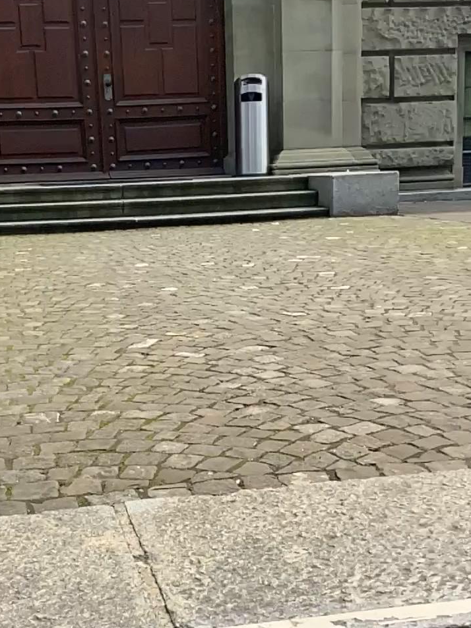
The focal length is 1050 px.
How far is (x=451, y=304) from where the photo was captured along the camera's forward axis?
446cm

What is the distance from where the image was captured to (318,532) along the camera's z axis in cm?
196

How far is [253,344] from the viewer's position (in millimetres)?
3836

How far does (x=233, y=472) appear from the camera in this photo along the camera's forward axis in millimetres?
2337

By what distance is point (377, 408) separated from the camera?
9.51ft

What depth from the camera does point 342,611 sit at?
1591 millimetres

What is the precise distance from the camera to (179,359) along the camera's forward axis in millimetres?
3623

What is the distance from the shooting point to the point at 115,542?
1.91 meters

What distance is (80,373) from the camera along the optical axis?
3433 mm
